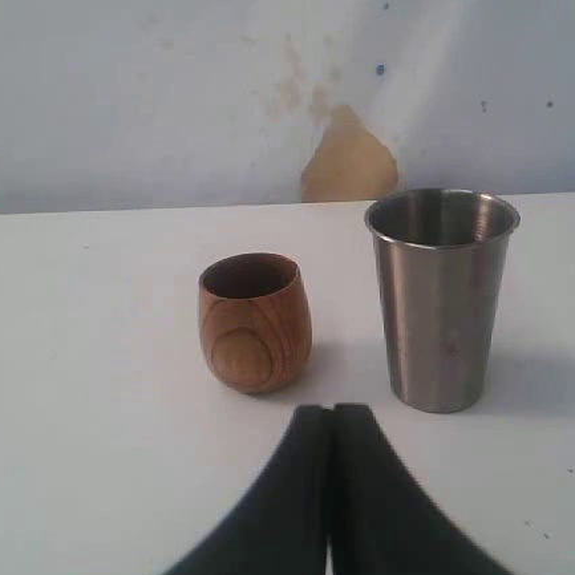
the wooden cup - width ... 7 centimeters
